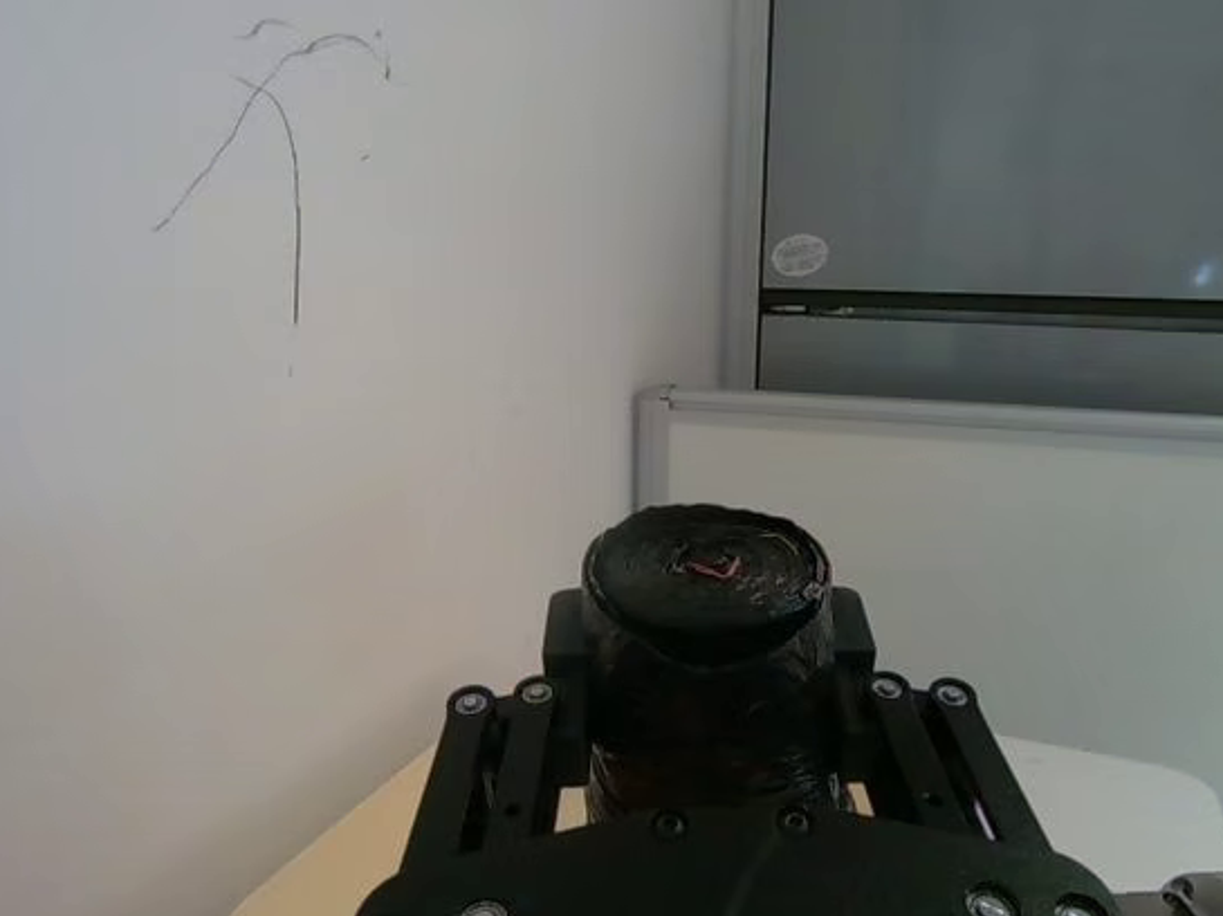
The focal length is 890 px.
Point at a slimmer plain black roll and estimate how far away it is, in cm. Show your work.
Pixel: (707, 596)
Edges: (593, 665), (833, 654)
Span in pixels = sqrt((833 - 593)^2 + (665 - 654)^2) = 240 px
Real span: about 4.4 cm
Distance = focal length * real span / span in pixels = 890 * 4.4 / 240 = 16.3 cm
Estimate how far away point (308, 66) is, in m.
0.431
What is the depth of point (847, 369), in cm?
116.0
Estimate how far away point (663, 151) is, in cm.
88.0
